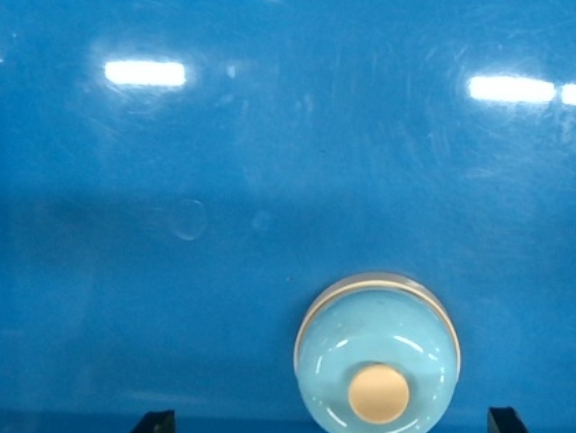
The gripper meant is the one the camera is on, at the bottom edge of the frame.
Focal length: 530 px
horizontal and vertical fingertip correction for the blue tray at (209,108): Left: 0.049 metres, then up: 0.100 metres
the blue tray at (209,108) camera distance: 0.204 metres
